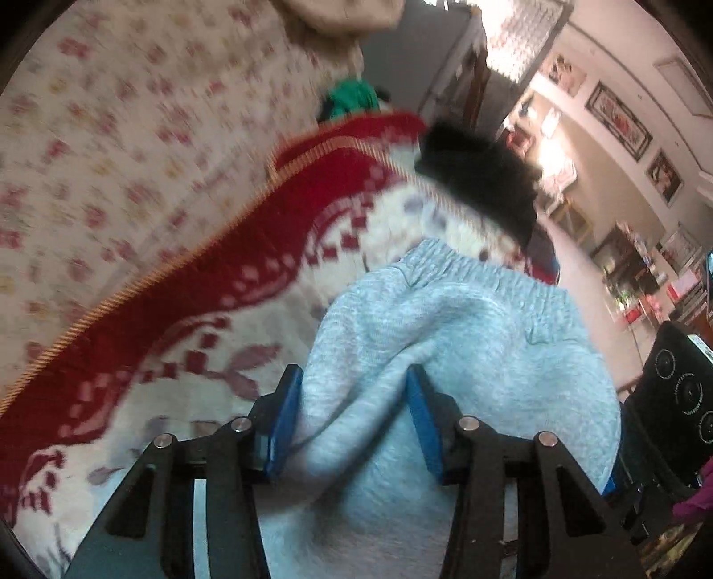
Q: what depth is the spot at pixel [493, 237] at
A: 39.9 centimeters.
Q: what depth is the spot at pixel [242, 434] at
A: 7.2 centimeters.
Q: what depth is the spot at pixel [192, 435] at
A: 19.0 centimeters.
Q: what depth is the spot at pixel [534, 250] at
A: 41.0 centimeters.
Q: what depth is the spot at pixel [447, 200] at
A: 40.0 centimeters.
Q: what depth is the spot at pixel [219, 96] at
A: 29.0 centimeters.
